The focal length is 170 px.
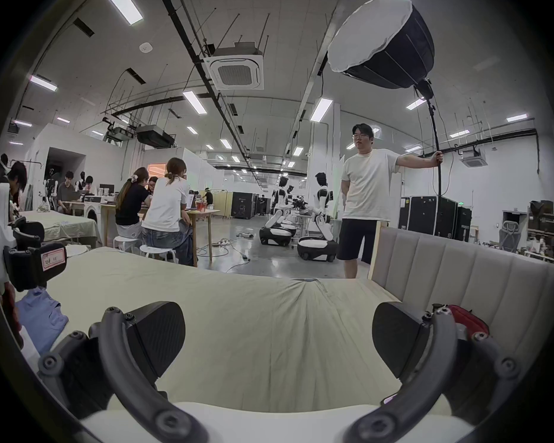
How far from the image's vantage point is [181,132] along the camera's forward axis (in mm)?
6281

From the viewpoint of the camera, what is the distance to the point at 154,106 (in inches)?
186.60

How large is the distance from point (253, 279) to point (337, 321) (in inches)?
19.27

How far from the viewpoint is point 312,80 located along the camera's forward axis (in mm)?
3145

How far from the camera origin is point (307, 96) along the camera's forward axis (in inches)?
150.88

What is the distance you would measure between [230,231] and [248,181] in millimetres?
3880

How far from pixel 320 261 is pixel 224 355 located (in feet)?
8.535

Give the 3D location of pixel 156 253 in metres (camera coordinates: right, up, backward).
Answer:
(-0.953, -0.250, -1.101)

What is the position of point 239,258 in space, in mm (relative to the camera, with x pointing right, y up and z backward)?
(-582, -577, -2512)

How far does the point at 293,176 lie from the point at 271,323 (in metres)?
7.597

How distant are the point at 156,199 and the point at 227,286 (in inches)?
42.33

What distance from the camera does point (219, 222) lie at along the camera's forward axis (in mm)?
6194

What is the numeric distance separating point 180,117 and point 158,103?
2920 mm

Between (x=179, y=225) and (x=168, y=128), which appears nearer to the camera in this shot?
(x=179, y=225)

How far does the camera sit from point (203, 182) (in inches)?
280.94

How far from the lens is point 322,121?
5.285m

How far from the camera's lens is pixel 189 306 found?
53.5 cm

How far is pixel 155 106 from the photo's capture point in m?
4.756

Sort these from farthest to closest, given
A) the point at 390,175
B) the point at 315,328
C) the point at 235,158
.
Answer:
the point at 235,158, the point at 390,175, the point at 315,328

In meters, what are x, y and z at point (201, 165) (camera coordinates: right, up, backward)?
(-3.455, 2.549, -6.884)

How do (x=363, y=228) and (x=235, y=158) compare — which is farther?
(x=235, y=158)

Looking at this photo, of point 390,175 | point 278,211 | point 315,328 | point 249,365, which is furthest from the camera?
point 278,211

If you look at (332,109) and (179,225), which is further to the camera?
(332,109)
